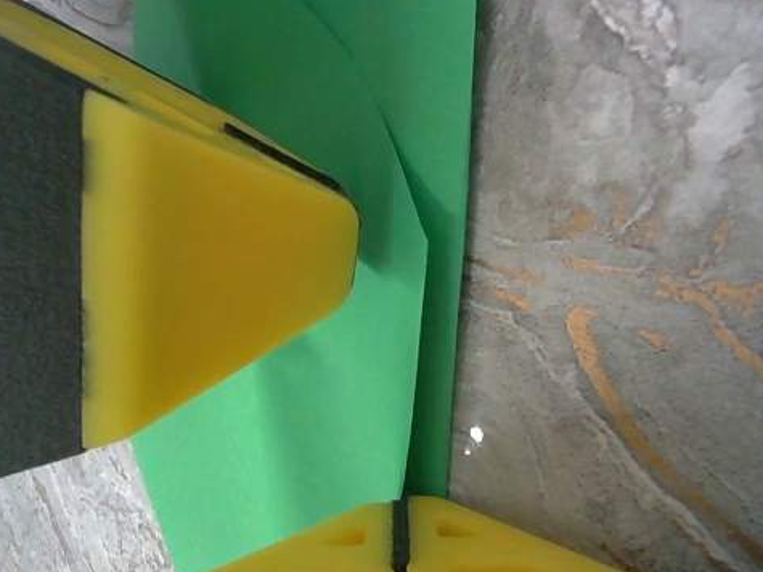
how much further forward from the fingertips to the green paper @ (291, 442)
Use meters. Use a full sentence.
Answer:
Measured along the approach axis, the fingertips are short of the green paper @ (291, 442) by 0.018 meters.
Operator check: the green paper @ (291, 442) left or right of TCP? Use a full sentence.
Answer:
To line up with the green paper @ (291, 442), the gripper must shift left.
